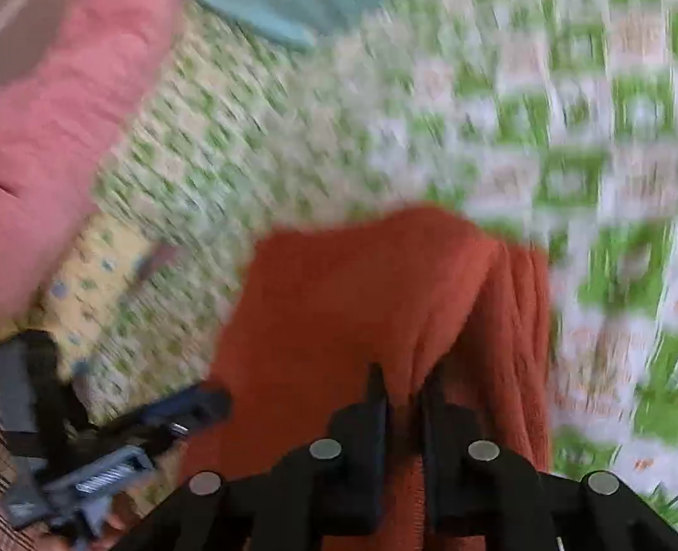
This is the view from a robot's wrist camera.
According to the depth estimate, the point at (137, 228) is 22.9 inches from the camera.
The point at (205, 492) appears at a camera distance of 2.8 inches.
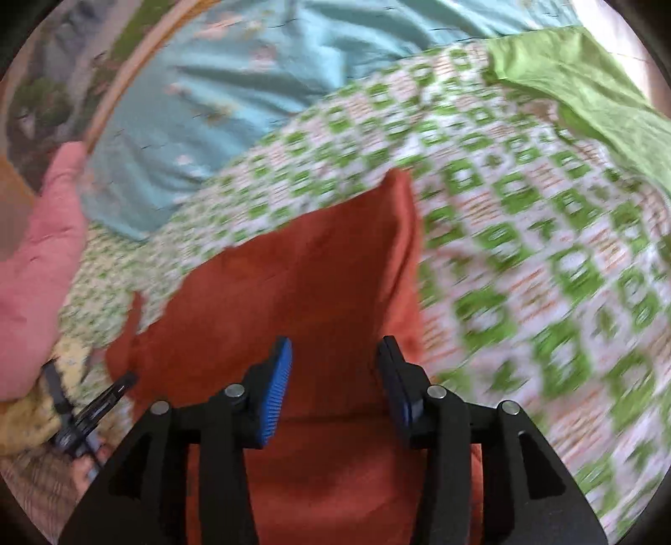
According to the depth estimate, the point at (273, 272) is 11.9 inches from the camera.
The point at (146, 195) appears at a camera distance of 19.6 inches.
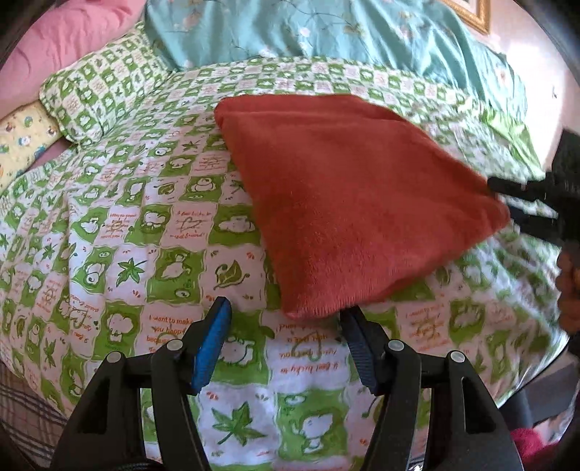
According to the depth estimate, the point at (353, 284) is 4.2 inches from the camera.
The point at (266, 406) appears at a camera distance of 3.5 inches.
